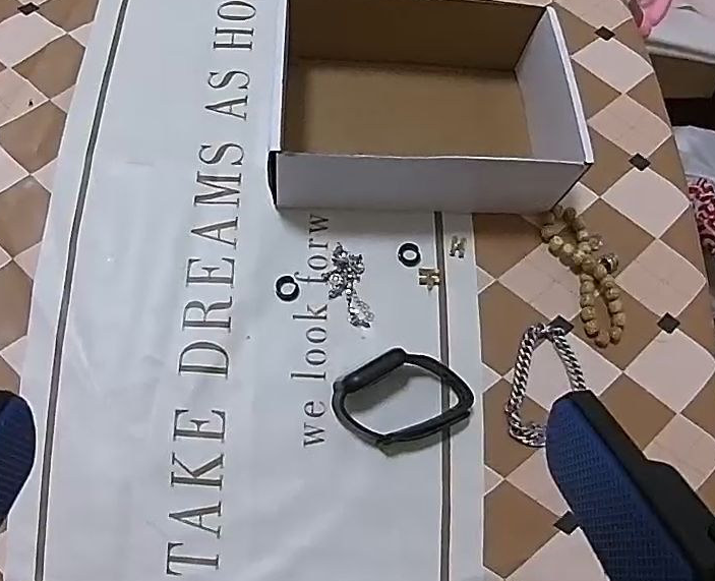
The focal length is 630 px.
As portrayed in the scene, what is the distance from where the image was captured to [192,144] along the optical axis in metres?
0.387

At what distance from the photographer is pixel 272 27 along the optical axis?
1.388 ft

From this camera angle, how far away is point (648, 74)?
0.451 metres

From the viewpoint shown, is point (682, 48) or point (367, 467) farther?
point (682, 48)

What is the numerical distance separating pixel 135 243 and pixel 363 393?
163 millimetres

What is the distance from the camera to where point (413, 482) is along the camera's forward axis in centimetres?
34.1

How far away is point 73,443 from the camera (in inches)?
12.73

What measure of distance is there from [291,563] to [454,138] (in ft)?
0.933

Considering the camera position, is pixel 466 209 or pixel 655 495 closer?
pixel 655 495

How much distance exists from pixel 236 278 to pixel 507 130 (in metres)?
0.210

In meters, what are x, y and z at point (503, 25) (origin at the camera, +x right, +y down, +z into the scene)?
(0.103, -0.175, 0.387)

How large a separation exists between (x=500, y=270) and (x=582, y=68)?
0.189 metres

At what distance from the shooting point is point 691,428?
14.45 inches

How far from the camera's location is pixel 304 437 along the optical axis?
1.122ft

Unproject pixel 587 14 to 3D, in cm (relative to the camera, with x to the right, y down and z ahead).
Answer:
(20.0, -22.3, 46.4)

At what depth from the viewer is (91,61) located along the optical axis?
39.9cm

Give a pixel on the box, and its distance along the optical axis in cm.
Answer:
[435, 184], 35.5 cm

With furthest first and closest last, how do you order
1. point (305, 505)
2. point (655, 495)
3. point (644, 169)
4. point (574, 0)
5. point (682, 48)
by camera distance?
point (682, 48)
point (574, 0)
point (644, 169)
point (305, 505)
point (655, 495)

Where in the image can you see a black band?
(402, 400)
